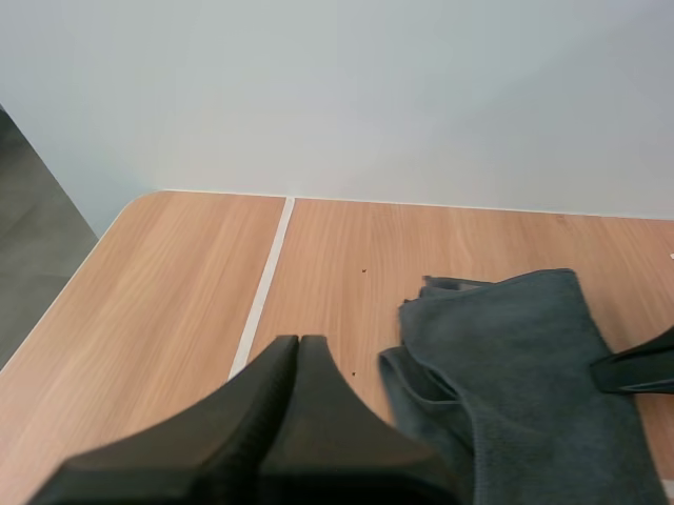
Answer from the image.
i need the depth for point (392, 192) -> 507 mm
Calculate the distance from point (392, 192) to point (407, 284). -> 133 mm
how far away is point (464, 296) from the camera in this shot -> 418 mm
Given 1000 mm, is point (263, 68) nearer the camera than that? Answer yes or no. -> yes
Point (494, 267) is how far from the camera? -> 442 mm
